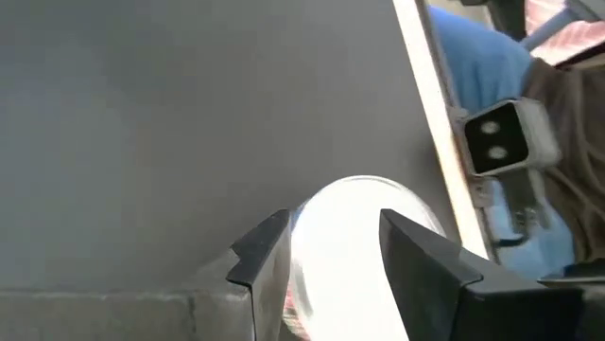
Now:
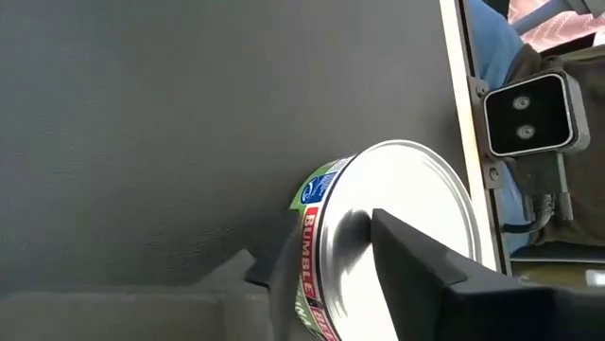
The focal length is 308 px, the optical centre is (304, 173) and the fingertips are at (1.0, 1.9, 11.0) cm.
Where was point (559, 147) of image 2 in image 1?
[526, 164]
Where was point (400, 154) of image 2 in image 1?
[361, 187]
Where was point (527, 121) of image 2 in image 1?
[496, 143]
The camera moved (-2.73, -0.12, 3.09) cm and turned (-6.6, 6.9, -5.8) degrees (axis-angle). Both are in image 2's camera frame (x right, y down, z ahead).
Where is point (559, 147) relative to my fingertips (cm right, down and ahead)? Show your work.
In image 1: (526, 164)
Lens distortion: small
Without the rotation = (526, 164) rotated by (6.6, -6.9, 5.8) degrees = (476, 150)
Shift in x = 476 - 559 = -83 px
Pixels from centre = 476 - 304 = 172 px
Depth = (focal length * move right - pixels from centre * move ahead) / shift = (308 * (-2.73) - 172 * 3.09) / (-83) = (-840.84 - 531.48) / (-83) = -1372.32 / (-83) = 16.5 cm
Right of the camera = (x - centre x) * depth / focal length = (559 - 304) * 16.5 / 308 = 13.7 cm
Down from the camera = (y - centre y) * depth / focal length = (147 - 173) * 16.5 / 308 = -1.4 cm
From the fingertips = (right, down, depth) - fingertips = (13.7, -1.4, 16.5) - (1.0, 1.9, 11.0) = (12.7, -3.3, 5.5) cm
Would the fingertips close on that exact spot? no
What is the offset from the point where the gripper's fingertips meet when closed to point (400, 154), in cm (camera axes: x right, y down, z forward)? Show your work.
In image 1: (361, 187)
Lens distortion: small
Without the rotation = (361, 187) rotated by (6.6, -6.9, 5.8) degrees = (323, 155)
Shift in x = 323 - 400 = -77 px
Pixels from centre = 323 - 304 = 19 px
Depth = (focal length * move right - pixels from centre * move ahead) / shift = (308 * (-2.73) - 19 * 3.09) / (-77) = (-840.84 - 58.71) / (-77) = -899.55 / (-77) = 11.7 cm
Right of the camera = (x - centre x) * depth / focal length = (400 - 304) * 11.7 / 308 = 3.6 cm
Down from the camera = (y - centre y) * depth / focal length = (154 - 173) * 11.7 / 308 = -0.7 cm
From the fingertips = (right, down, depth) - fingertips = (3.6, -0.7, 11.7) - (1.0, 1.9, 11.0) = (2.6, -2.6, 0.7) cm
Would the fingertips close on that exact spot? no
